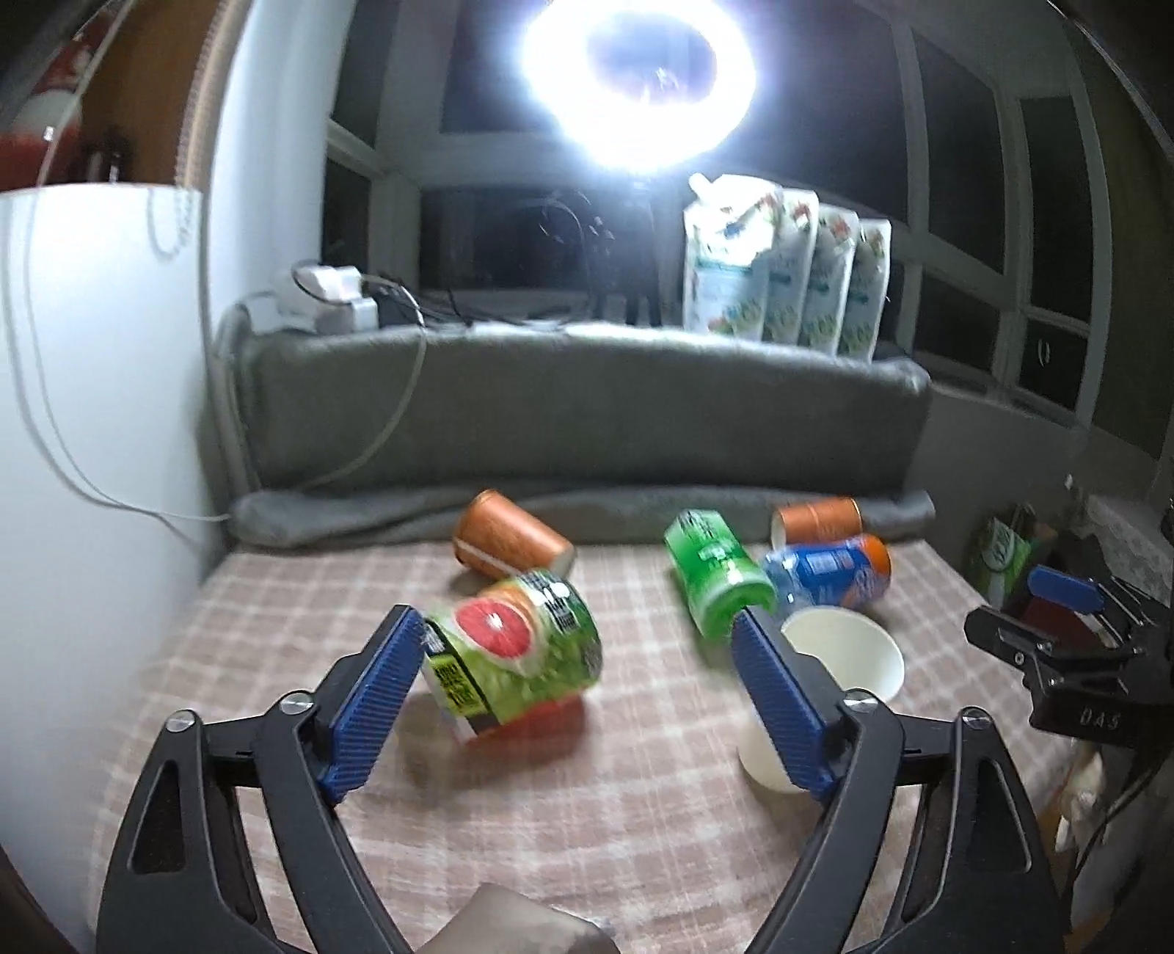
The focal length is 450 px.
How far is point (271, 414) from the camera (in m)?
0.39
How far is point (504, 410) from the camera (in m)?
0.42
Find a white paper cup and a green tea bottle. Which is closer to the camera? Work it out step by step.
White paper cup: pixel (862, 657), depth ≈ 20.3 cm
Green tea bottle: pixel (723, 581), depth ≈ 30.4 cm
Depths: 20.3 < 30.4
Closer to the camera: white paper cup
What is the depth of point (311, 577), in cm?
35.4
